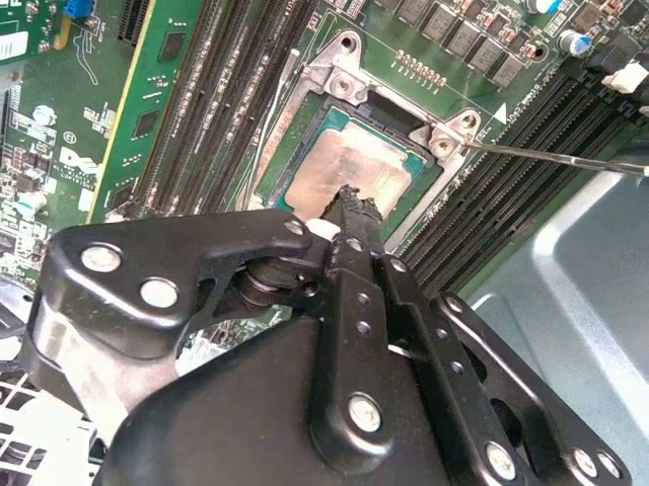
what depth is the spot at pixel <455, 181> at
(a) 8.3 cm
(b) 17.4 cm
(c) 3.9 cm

b

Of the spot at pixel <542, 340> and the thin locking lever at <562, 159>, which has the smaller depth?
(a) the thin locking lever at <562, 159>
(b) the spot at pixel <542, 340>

a

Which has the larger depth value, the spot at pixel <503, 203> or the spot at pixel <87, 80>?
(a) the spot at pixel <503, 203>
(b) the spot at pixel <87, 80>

a

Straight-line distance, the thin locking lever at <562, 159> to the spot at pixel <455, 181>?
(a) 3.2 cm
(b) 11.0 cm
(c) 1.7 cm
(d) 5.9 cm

d

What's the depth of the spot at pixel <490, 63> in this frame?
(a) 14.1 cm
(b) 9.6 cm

a

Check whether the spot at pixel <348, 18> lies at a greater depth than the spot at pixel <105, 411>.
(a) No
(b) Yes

b

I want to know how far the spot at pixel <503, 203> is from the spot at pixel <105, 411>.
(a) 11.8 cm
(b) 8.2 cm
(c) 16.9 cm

c

